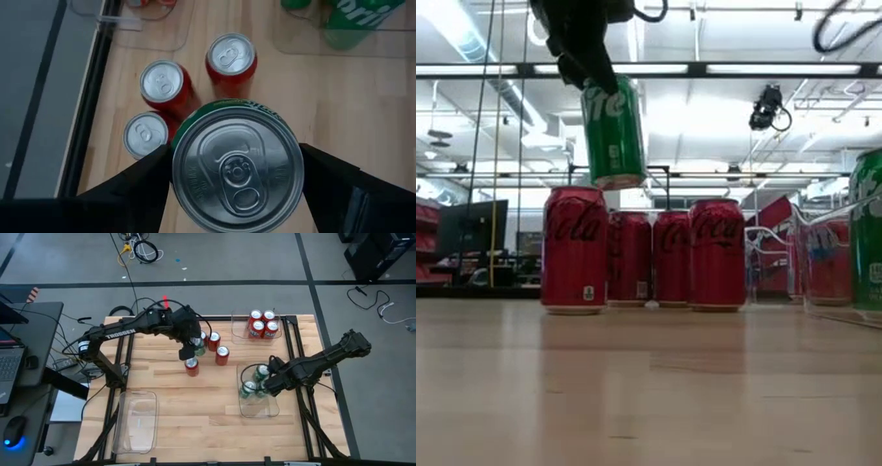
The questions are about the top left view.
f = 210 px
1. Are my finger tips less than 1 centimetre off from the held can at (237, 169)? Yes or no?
No.
